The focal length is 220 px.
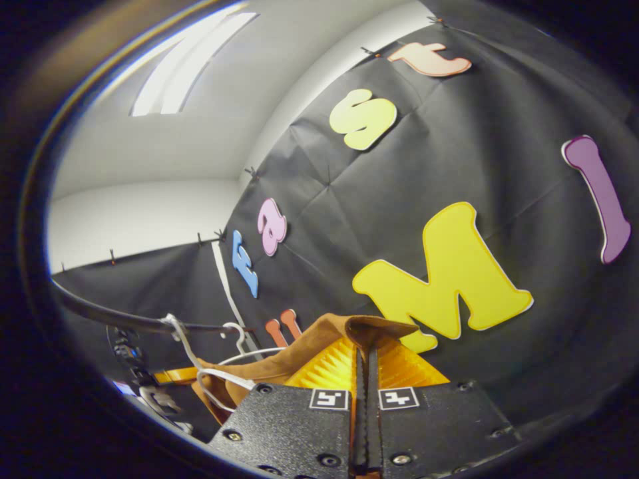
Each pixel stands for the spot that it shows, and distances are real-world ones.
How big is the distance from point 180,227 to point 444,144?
6.713ft

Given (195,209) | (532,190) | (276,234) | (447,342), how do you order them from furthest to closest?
1. (195,209)
2. (276,234)
3. (447,342)
4. (532,190)

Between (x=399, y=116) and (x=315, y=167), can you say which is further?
(x=315, y=167)

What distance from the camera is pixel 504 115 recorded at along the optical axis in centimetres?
24.6

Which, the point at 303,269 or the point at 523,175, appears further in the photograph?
the point at 303,269

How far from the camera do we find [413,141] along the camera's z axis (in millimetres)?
436

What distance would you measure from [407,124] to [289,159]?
489 mm

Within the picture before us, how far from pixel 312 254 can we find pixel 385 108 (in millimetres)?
556

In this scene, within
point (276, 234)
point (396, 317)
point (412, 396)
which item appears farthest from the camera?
point (276, 234)

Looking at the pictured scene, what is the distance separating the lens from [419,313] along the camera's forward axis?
401 mm

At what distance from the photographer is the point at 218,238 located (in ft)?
4.404

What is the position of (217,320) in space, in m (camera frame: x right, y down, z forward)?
(-0.585, 0.483, 1.005)

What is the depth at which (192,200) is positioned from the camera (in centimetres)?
190.1

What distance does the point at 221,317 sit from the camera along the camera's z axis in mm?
1033

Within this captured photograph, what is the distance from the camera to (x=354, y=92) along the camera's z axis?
576 millimetres

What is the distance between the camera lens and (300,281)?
716mm

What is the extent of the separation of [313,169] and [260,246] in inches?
17.60

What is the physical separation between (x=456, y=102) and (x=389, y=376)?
22.80 inches

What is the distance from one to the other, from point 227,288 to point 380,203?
3.624ft

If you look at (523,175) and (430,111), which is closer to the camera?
(523,175)

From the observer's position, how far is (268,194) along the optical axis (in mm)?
886

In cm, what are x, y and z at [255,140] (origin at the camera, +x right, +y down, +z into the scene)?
(-75.0, -121.4, 204.7)

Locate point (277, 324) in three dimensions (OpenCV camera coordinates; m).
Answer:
(-0.195, 0.412, 0.851)
